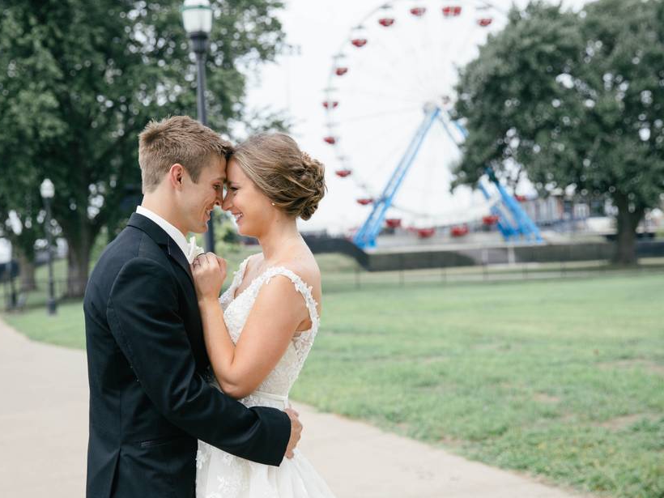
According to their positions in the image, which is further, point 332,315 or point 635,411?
point 332,315

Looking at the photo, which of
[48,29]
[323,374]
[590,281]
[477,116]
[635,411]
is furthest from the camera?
[477,116]

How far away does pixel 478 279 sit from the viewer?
33.5 metres

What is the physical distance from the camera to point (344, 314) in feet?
61.6

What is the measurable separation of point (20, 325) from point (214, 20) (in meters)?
12.1

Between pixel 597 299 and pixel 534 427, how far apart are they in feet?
47.9

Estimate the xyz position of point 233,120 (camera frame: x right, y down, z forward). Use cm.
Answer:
(-363, -475, 2803)

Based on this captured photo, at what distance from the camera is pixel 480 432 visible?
6464mm

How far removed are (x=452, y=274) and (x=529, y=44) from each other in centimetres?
1251

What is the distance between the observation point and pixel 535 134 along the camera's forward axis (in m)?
35.0

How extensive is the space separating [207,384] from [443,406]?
5482 millimetres

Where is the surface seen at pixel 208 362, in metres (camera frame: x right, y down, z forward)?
(-0.41, 0.38, 2.52)

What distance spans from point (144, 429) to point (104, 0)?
27.3 meters

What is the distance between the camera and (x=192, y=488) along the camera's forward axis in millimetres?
2488

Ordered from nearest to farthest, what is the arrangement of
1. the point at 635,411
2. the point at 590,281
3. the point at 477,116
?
the point at 635,411, the point at 590,281, the point at 477,116

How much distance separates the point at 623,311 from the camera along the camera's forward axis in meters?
16.6

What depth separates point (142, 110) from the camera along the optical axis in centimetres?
2507

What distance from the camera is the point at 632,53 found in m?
35.1

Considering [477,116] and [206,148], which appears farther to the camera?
[477,116]

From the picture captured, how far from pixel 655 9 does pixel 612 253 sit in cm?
1616

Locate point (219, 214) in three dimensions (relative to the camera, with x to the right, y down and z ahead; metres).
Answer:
(-3.68, -1.11, 24.70)

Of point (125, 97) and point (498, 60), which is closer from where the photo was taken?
point (125, 97)

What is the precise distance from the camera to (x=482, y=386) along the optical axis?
27.7 feet
